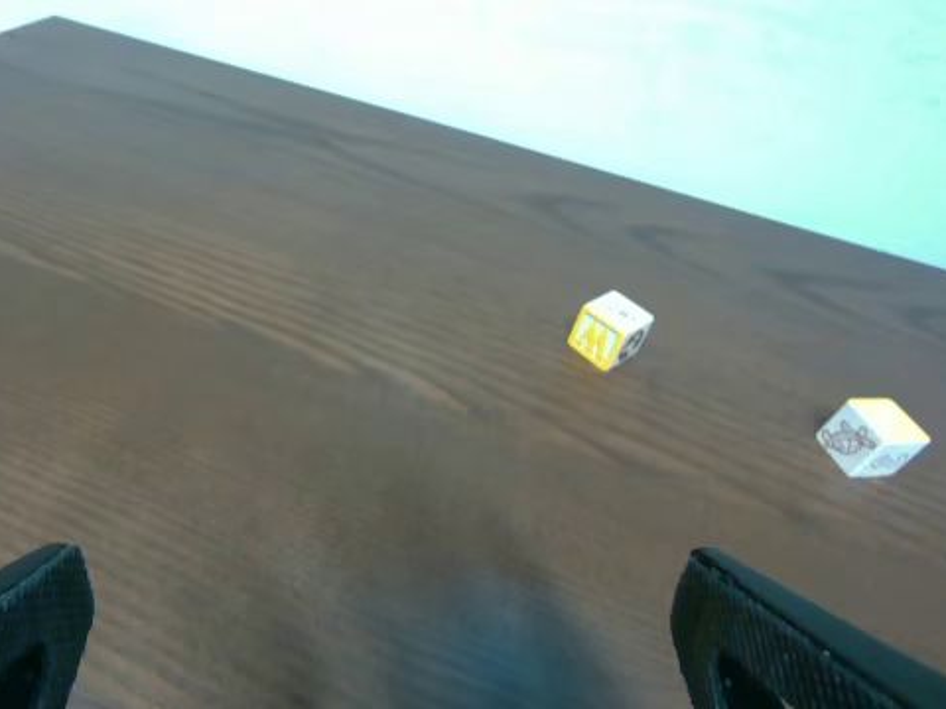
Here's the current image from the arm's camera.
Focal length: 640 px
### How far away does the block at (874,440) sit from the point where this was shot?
32.0 cm

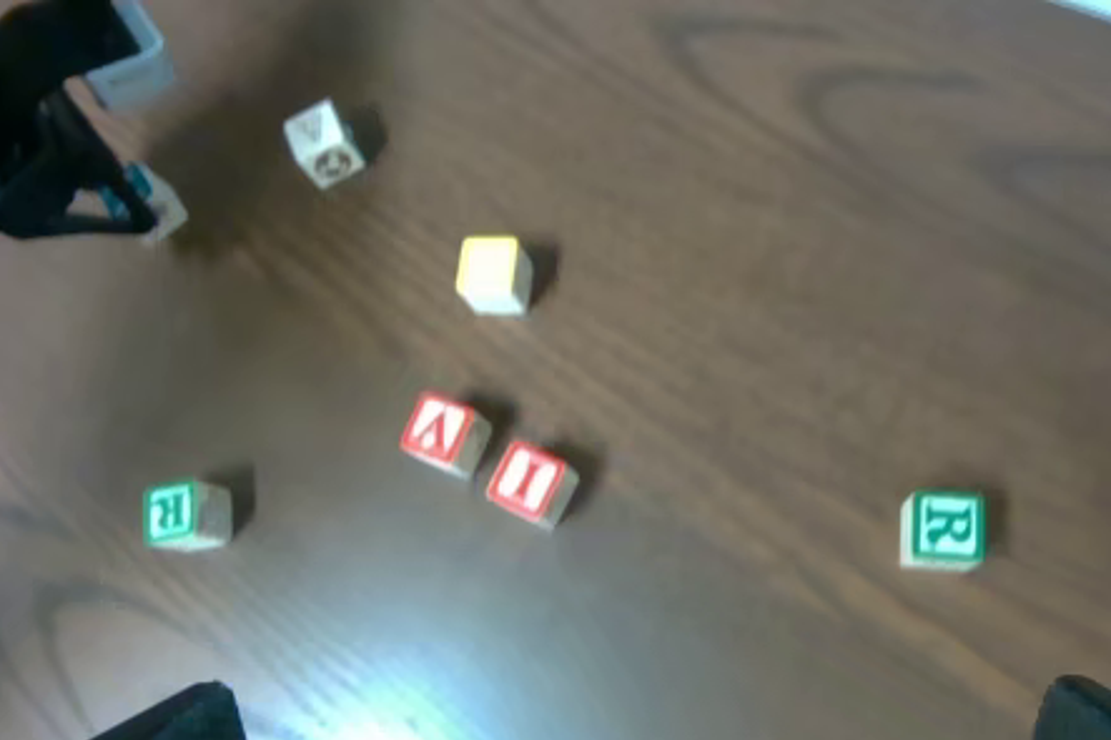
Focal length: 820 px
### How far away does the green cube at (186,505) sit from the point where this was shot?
41.6 cm

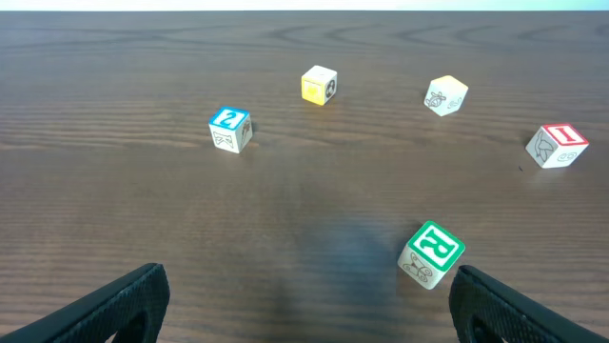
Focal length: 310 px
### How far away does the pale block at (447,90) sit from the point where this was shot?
33.0 cm

